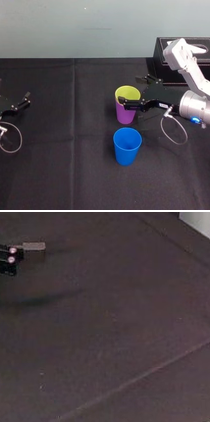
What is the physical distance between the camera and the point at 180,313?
435 millimetres

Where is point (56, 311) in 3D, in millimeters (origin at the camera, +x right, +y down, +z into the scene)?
(-49, -6, 441)

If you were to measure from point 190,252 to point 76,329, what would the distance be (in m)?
0.208

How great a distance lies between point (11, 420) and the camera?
33.7 cm

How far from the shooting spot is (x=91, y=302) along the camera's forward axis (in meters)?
0.452

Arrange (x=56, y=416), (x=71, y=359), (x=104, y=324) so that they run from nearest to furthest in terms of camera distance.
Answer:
(x=56, y=416), (x=71, y=359), (x=104, y=324)

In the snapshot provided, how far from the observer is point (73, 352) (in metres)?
0.394

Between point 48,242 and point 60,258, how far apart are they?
4.3cm

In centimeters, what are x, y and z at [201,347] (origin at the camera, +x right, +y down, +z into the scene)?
(9.6, 3.1, 39.4)

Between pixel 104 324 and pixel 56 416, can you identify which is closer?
pixel 56 416

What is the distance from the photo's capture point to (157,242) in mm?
553

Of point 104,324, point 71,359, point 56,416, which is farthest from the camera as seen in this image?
point 104,324

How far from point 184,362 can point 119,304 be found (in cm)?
10.8

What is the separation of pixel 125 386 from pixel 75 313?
0.374ft

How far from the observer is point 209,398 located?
1.132ft

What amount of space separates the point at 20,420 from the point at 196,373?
0.510 ft

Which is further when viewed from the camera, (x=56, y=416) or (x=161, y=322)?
(x=161, y=322)

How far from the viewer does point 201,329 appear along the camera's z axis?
0.413m

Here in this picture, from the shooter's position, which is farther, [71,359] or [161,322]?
[161,322]

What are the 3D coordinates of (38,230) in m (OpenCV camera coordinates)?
(-0.087, -0.116, 0.573)

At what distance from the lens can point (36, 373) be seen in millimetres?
375

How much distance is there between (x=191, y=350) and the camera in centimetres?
39.1

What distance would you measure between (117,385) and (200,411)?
7.6 centimetres
